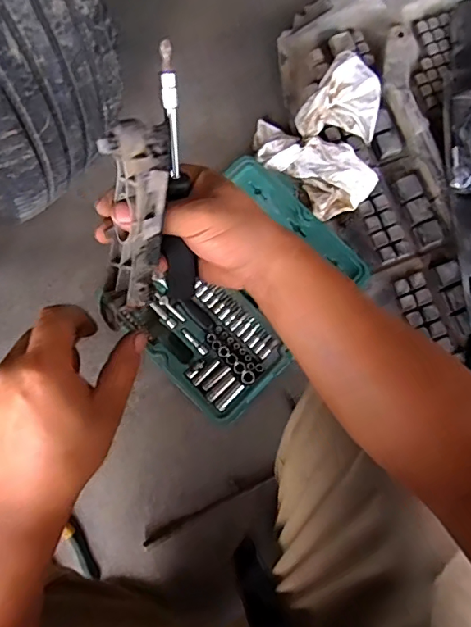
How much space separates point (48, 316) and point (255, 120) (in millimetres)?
647

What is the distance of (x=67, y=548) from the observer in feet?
2.225

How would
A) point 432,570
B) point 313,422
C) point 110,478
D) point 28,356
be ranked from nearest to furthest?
point 28,356 → point 432,570 → point 313,422 → point 110,478

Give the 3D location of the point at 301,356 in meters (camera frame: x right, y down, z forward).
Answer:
(0.050, 0.032, 0.355)

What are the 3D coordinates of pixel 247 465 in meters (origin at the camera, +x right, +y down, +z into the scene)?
(0.018, 0.235, 0.728)

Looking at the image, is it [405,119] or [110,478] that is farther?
[405,119]

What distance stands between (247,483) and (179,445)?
0.120 meters

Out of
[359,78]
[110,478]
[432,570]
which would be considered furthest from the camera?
[359,78]

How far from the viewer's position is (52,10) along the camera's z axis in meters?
0.384

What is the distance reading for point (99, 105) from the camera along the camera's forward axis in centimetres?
49.4

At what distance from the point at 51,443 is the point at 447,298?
2.267ft

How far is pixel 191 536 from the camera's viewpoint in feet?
2.353

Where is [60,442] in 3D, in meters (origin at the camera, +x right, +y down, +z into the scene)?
(-0.095, 0.070, 0.258)

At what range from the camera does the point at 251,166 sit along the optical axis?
784 mm

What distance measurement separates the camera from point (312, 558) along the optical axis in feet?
1.321

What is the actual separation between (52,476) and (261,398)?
494 mm

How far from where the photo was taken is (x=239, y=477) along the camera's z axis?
72.6 cm

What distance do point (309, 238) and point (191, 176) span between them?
482 mm

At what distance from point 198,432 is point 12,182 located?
0.445m

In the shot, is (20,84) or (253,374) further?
(253,374)

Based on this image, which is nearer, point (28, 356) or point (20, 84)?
point (28, 356)

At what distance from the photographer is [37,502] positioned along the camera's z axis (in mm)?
254

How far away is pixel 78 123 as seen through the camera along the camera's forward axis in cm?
48.2
